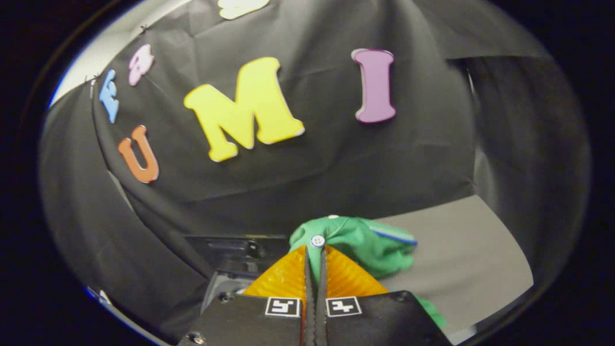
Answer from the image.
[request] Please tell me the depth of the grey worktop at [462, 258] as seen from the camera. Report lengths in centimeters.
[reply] ~16.4 cm
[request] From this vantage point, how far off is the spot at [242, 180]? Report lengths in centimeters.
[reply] ~68.1 cm
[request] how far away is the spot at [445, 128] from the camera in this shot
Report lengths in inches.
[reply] ~19.4 in
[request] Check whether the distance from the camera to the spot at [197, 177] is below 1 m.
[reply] yes
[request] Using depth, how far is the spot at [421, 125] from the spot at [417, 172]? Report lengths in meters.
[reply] ~0.202 m
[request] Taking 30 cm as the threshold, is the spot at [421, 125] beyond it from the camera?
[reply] yes
